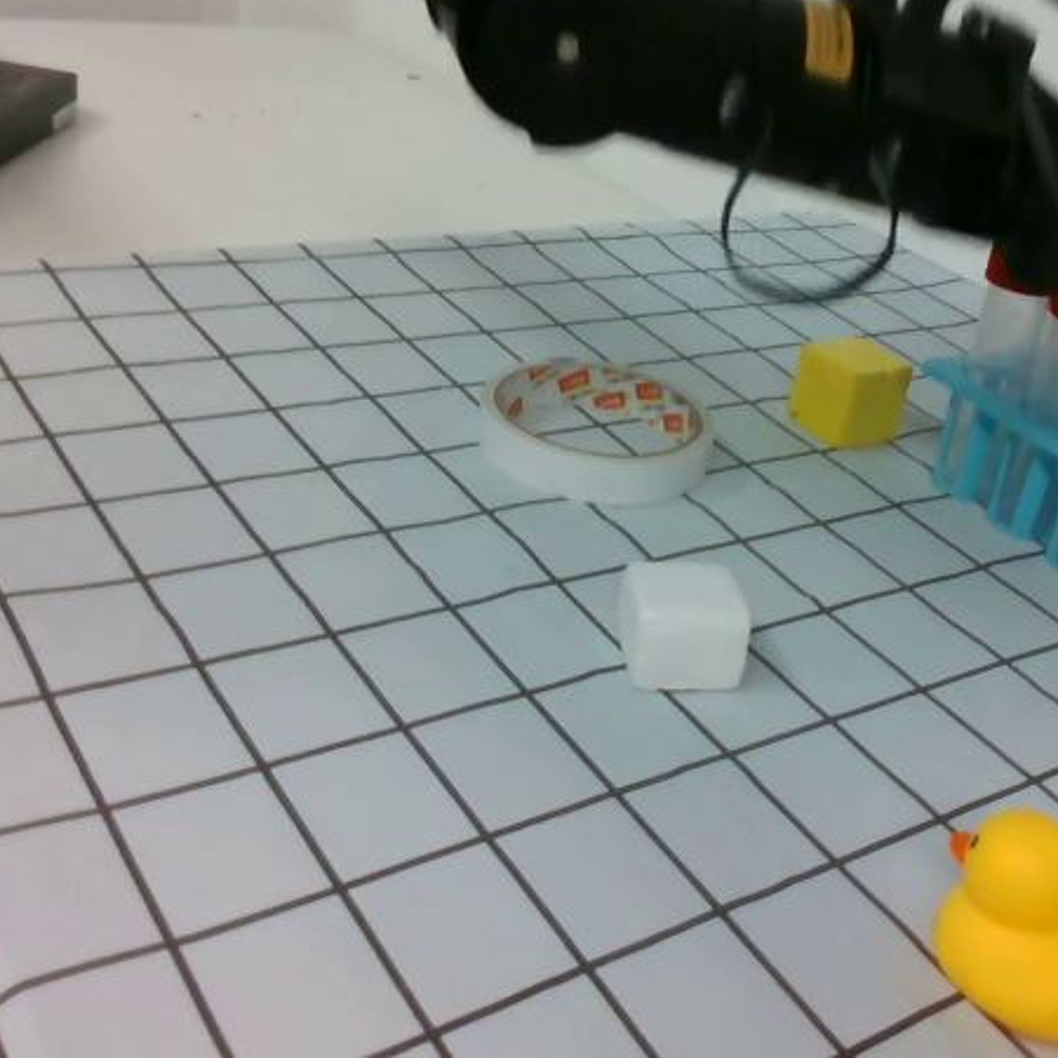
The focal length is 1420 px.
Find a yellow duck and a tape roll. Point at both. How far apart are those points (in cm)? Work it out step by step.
Yellow duck: pixel (1040, 958), depth ~ 32.1 cm
Tape roll: pixel (532, 405), depth ~ 59.0 cm
Gap across the image ~ 20.1 cm
Depth gap = 59.0 - 32.1 = 26.9 cm
Distance = sqrt(gap across the image**2 + depth gap**2) = sqrt(20.1**2 + 26.9**2) = 33.6 cm
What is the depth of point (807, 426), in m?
0.618
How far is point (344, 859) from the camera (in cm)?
34.8
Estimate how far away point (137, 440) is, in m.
0.515
